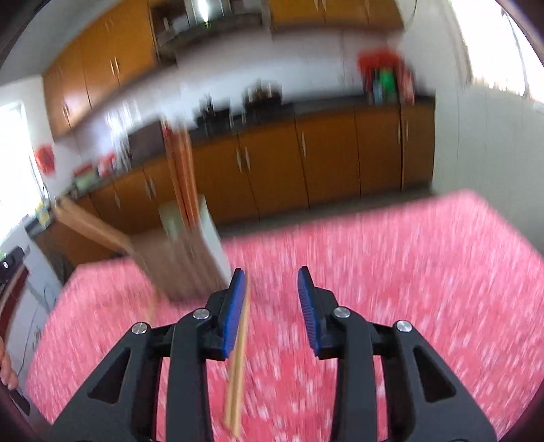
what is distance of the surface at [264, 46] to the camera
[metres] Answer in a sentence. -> The estimated depth of the surface at [264, 46] from the camera is 1.36 m.
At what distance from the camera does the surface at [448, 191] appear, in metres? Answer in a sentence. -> The distance between the lens and the surface at [448, 191] is 1.25 m.
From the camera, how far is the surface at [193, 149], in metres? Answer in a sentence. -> The camera is separated from the surface at [193, 149] by 1.29 m.
